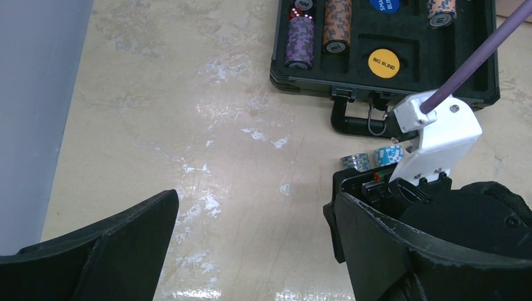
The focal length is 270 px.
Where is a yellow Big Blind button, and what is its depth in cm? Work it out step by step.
Position in the image: (383, 61)
Edges: (369, 56), (398, 70)
Size in pixels = √((398 - 369)² + (70 - 56)²) = 32 px
Physical size ≈ 4.9 cm
Distance = focal length · physical size / size in pixels = 270 · 4.9 / 32 = 41.3 cm
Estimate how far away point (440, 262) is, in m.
0.059
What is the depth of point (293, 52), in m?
0.368
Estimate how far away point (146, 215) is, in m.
0.109
